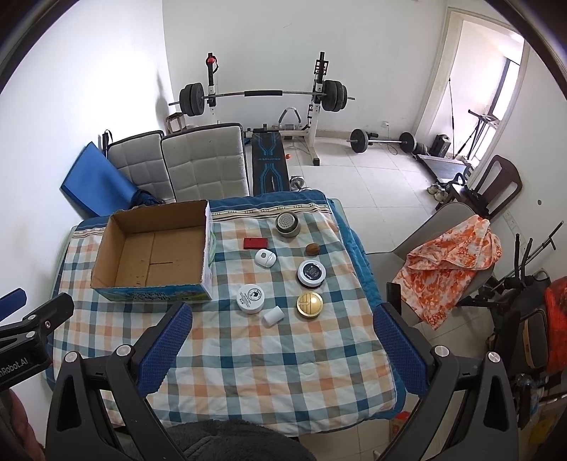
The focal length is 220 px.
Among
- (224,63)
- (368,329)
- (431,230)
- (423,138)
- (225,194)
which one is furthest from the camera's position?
(423,138)

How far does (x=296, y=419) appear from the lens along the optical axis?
1.178 feet

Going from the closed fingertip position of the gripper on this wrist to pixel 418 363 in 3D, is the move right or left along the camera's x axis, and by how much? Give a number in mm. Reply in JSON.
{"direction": "right", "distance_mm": 53}

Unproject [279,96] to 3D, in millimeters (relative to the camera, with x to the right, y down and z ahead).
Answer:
(-16, -1451, 1844)

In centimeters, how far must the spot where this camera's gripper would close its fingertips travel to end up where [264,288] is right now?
42.7

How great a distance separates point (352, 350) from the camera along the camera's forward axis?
45.3 cm

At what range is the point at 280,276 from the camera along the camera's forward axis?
1.857ft

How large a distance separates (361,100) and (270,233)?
2.24 m

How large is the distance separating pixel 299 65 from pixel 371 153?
4.239 feet

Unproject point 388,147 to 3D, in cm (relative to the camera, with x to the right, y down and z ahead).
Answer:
(141.0, -123.0, 241.0)

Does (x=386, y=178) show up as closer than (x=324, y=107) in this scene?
No

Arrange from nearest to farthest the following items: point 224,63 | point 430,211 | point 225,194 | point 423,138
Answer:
1. point 225,194
2. point 224,63
3. point 430,211
4. point 423,138

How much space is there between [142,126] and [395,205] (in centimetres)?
223.7

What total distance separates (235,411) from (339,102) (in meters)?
2.10

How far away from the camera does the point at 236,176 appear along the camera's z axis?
1026mm

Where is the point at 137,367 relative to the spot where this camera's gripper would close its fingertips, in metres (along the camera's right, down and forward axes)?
(-0.056, 0.012, -0.069)

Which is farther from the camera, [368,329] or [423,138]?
[423,138]

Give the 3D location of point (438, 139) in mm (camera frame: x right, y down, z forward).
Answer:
(2228, -1437, 2238)

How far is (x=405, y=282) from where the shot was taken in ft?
2.91

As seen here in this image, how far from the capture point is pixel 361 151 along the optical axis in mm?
2142

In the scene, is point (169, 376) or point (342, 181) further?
point (342, 181)

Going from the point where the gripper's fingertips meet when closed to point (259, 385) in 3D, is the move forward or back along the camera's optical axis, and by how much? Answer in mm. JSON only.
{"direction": "forward", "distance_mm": 277}

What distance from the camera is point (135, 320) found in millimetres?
460

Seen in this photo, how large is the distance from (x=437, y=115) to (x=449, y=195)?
141.8cm

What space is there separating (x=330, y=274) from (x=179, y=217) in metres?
0.46

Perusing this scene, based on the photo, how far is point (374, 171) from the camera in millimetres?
2054

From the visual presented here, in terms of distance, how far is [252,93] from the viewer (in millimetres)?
1563
